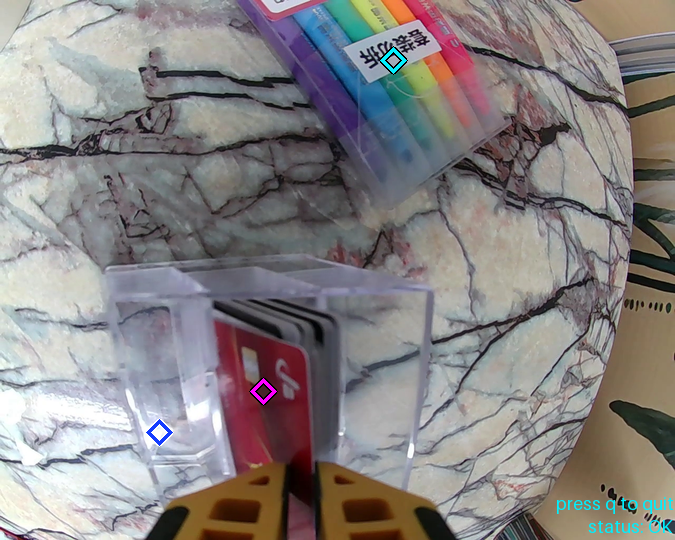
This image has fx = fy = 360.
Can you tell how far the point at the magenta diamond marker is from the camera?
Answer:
I'd say 0.089 m.
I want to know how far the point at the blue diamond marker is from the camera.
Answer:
About 0.156 m.
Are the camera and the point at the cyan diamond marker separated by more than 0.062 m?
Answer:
yes
